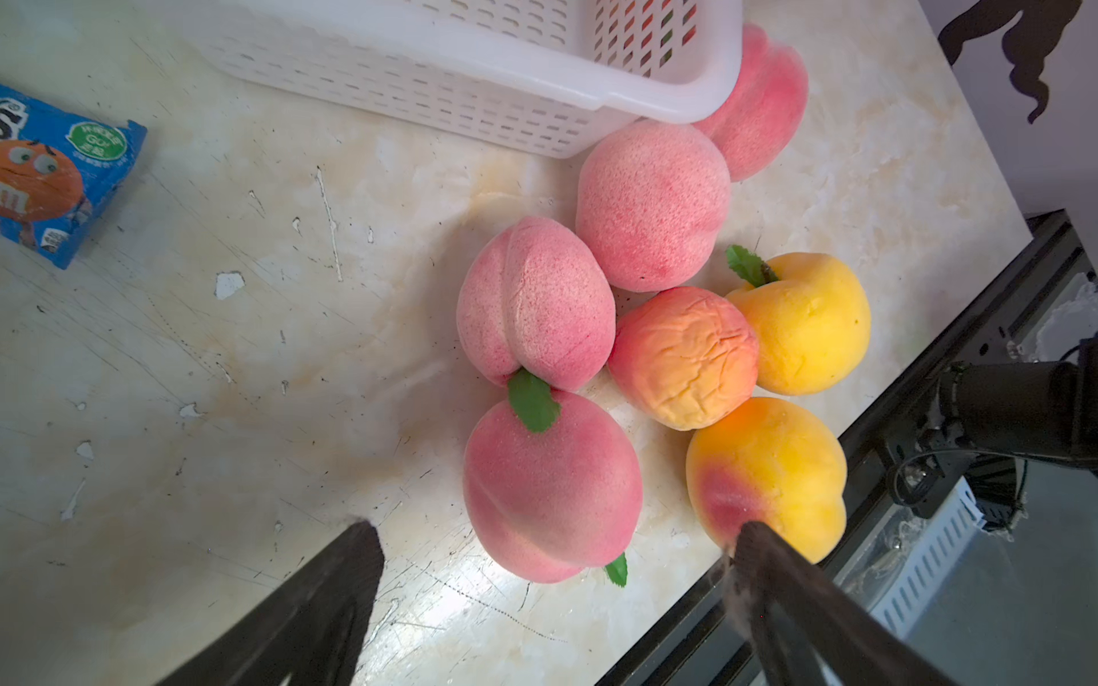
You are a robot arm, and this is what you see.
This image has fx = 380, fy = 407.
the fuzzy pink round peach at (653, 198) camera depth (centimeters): 17.3
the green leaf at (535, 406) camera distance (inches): 5.8
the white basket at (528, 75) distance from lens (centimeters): 12.6
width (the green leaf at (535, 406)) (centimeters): 1.7
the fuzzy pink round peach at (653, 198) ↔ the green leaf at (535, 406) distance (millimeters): 101
